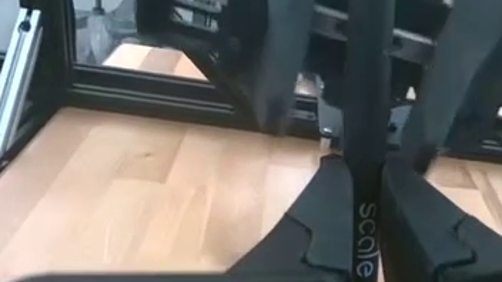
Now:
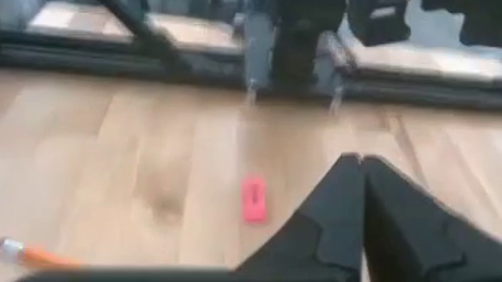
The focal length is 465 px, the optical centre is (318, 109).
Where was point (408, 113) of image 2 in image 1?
[495, 170]
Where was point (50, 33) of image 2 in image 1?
[123, 73]
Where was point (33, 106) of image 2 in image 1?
[103, 147]
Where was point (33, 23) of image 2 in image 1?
[107, 63]
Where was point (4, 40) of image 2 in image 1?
[78, 80]
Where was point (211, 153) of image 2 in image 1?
[283, 206]
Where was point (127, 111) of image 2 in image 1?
[196, 157]
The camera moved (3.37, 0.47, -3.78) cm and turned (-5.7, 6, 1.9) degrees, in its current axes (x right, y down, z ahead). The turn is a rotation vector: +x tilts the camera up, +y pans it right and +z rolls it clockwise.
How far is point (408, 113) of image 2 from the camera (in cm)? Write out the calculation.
Same point in image 1: (495, 170)
Lens distortion: small
Without the rotation = (495, 170) rotated by (5.7, -6, -1.9) degrees = (441, 117)
Disparity in x = 441 - 408 = 33 px
Pixels from centre = 441 - 318 = 123 px
Depth = (focal length · move right - pixels from centre · move ahead) / disparity = (465 · 3.37 - 123 · (-3.78)) / 33 = (1567.05 - (-464.94)) / 33 = 2031.99 / 33 = 61.6 cm
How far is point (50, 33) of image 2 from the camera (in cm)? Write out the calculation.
Same point in image 1: (123, 73)
Lens distortion: small
Without the rotation = (123, 73) rotated by (5.7, -6, -1.9) degrees = (58, 31)
Disparity in x = 58 - 50 = 8 px, too small to triangulate
Depth ≈ 56.0 cm
